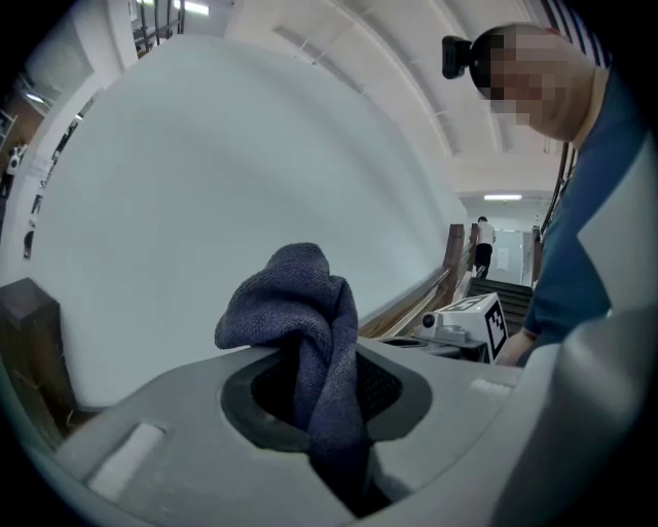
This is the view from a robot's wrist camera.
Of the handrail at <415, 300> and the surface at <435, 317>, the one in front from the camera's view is the surface at <435, 317>.
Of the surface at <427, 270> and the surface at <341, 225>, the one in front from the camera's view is the surface at <341, 225>.
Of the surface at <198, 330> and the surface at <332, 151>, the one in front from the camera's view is the surface at <198, 330>.
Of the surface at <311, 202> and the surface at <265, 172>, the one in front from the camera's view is the surface at <265, 172>.
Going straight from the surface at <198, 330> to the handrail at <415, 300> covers 891 millimeters.
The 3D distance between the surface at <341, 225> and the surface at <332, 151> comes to 259 millimeters.
